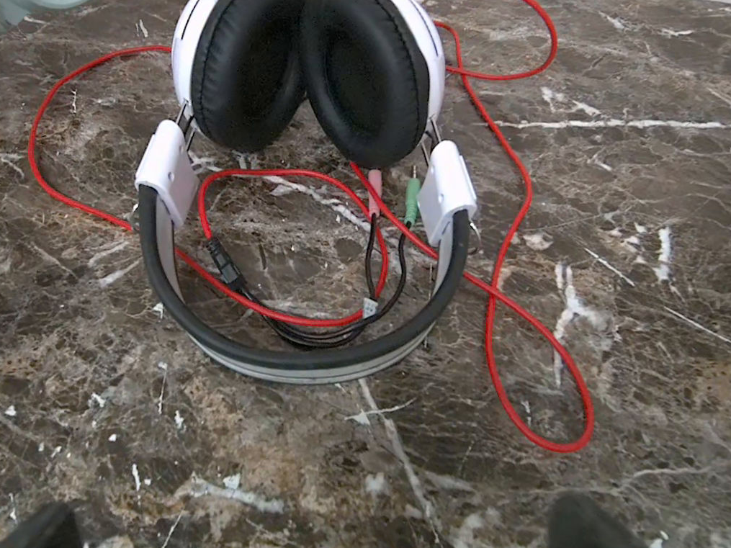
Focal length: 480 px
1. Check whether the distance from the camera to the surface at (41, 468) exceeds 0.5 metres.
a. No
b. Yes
a
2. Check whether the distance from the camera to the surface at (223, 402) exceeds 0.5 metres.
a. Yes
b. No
b
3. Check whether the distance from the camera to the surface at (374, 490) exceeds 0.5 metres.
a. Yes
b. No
b
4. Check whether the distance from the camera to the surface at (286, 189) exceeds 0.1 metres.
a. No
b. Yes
b
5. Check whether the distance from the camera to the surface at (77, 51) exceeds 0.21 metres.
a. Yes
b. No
a
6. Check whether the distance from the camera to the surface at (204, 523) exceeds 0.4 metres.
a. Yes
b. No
b
